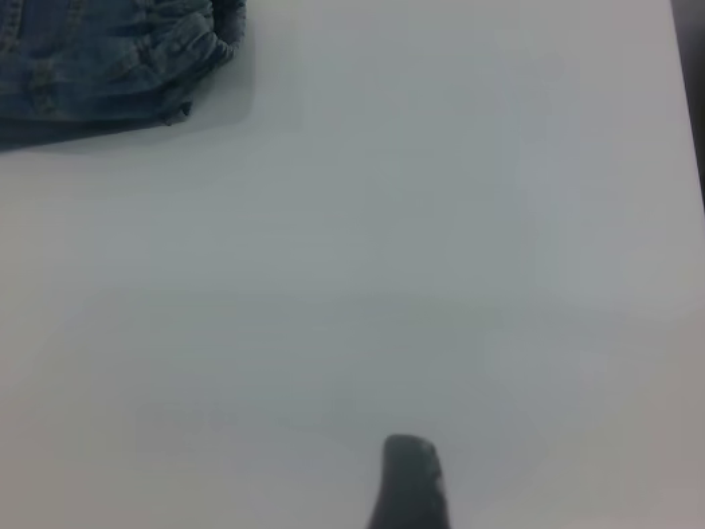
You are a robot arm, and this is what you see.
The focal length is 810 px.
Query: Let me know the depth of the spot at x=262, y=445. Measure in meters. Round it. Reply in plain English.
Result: From the lens, the spot at x=262, y=445 is about 0.43 m away.
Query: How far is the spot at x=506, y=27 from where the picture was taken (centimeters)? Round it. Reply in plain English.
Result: In camera coordinates, the spot at x=506, y=27 has a depth of 61 cm.
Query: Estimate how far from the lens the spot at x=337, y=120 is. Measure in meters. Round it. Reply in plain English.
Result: Along the camera's viewing axis, the spot at x=337, y=120 is 0.55 m out.
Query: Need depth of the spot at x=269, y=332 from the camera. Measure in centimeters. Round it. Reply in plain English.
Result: Looking through the camera, the spot at x=269, y=332 is about 46 cm away.
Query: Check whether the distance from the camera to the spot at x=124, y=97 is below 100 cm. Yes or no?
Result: Yes
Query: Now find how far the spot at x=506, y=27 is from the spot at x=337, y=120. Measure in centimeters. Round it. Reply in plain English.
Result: The direct distance between the spot at x=337, y=120 and the spot at x=506, y=27 works out to 15 cm.
